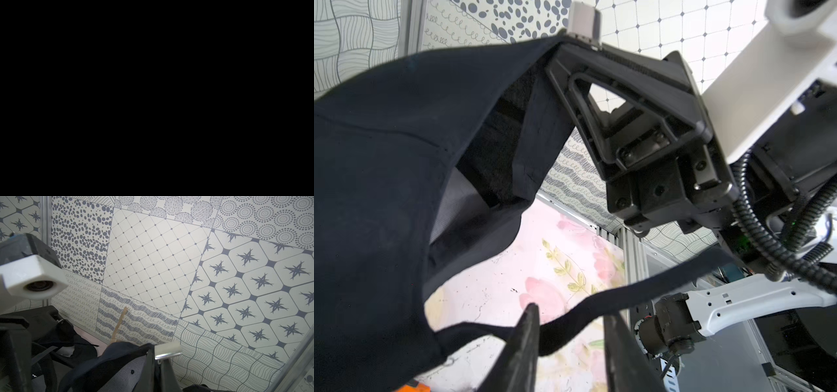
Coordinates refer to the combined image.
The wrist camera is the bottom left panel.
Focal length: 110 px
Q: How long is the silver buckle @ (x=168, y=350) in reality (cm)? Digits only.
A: 1.9
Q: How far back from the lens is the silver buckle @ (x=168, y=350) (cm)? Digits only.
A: 7.9
